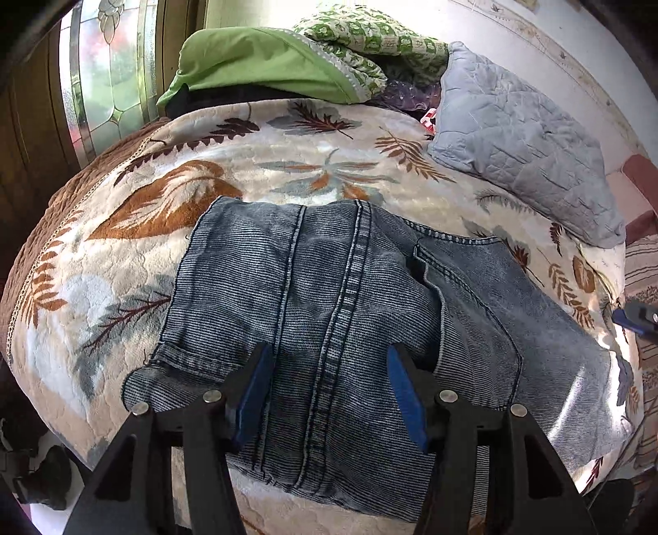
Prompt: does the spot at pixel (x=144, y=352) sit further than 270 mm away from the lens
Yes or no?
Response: no

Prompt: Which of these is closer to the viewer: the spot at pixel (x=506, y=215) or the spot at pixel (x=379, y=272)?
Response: the spot at pixel (x=379, y=272)

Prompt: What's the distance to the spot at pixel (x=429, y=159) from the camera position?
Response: roughly 397 mm

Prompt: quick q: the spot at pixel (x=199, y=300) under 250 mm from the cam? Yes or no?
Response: yes

